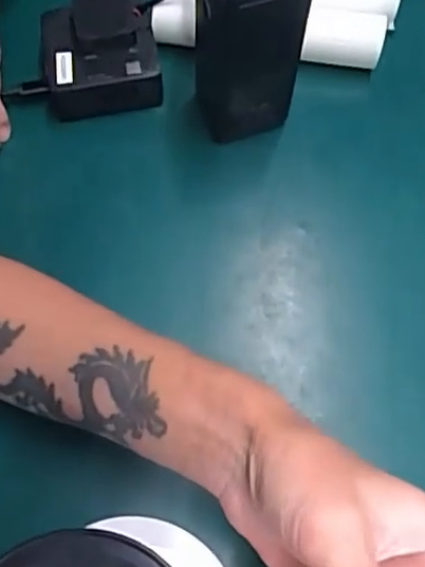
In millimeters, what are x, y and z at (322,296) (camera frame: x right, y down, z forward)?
(71, 10, 434)

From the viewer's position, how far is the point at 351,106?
0.495m

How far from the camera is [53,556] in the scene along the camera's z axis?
20.6 cm

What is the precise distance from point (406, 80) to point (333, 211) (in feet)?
0.386

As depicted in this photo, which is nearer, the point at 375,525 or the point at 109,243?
the point at 375,525

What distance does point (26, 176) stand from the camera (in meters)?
0.467

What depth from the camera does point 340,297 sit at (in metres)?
0.433

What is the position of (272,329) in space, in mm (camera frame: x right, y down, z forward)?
(38, 30, 422)

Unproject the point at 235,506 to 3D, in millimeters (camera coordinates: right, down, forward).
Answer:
(9, 95, 274)

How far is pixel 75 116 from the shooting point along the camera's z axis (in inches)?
18.72

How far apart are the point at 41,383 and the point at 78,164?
0.678ft

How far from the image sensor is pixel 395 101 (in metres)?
0.486

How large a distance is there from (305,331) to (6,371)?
189mm

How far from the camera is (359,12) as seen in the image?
1.559 feet

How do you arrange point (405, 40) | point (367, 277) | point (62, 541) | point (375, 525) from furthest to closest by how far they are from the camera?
point (405, 40) > point (367, 277) > point (375, 525) > point (62, 541)

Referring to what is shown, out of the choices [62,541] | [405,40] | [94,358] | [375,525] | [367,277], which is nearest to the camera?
[62,541]

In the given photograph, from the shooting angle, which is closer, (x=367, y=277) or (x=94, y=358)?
(x=94, y=358)

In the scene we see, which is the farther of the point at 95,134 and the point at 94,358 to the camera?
the point at 95,134

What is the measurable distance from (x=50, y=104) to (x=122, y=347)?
23.8 cm

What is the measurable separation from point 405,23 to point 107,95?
0.224m

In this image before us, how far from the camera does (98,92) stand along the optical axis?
45.6 centimetres

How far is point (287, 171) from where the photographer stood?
469mm

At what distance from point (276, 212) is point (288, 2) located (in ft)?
0.445
